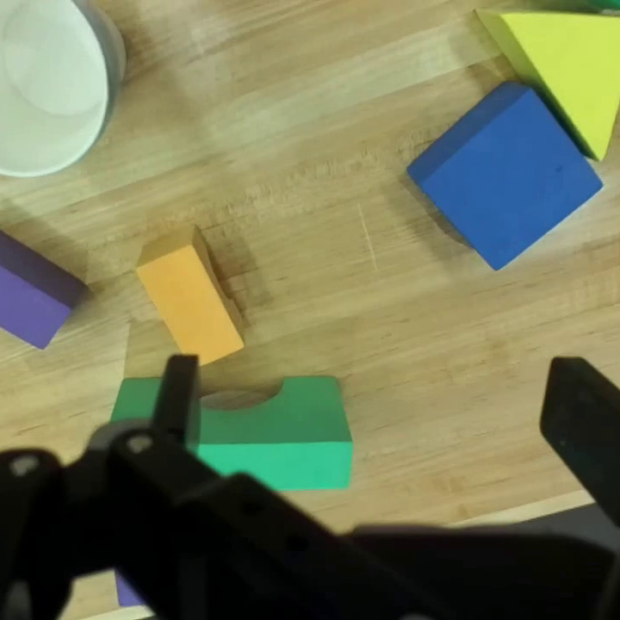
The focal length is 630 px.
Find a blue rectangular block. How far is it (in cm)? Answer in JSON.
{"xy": [507, 176], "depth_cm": 34.8}
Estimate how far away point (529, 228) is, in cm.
36.1
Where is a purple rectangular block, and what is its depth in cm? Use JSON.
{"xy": [6, 282], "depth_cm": 37.0}
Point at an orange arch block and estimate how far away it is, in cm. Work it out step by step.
Pixel: (190, 296)
Edge pixels: (160, 236), (219, 359)
Size in pixels = √((219 − 160)² + (359 − 236)²) = 136 px
Actual size ≈ 8.4 cm
Depth = focal length × actual size / size in pixels = 630 × 8.4 / 136 = 38.9 cm
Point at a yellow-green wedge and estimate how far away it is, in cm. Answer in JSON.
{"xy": [575, 73], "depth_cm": 32.4}
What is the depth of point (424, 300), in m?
0.423
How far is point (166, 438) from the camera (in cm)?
11.5
